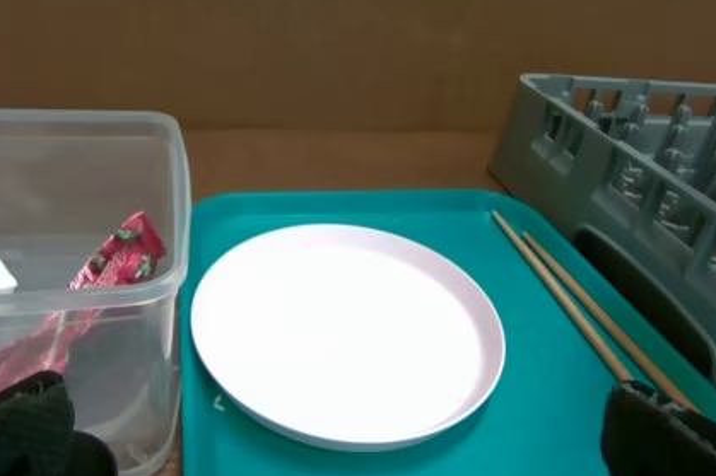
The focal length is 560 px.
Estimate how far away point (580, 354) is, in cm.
35.5
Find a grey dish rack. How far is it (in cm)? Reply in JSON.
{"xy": [682, 185], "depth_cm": 36.7}
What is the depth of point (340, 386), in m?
0.304
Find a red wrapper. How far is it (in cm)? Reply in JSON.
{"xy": [120, 265], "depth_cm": 29.1}
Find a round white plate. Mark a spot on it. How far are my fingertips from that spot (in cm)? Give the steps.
Where the fingertips would meet: pixel (334, 402), depth: about 9.5 cm
Round white plate: pixel (347, 325), depth: about 34.7 cm
Ahead = object depth - fingertip depth = 34.7 - 9.5 = 25.2 cm
Right of the fingertips: about 0.5 cm
Down from the fingertips: about 4.0 cm
Distance = sqrt(ahead^2 + right^2 + down^2) = sqrt(25.2^2 + 0.5^2 + 4.0^2) = 25.5 cm
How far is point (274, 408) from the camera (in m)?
0.283
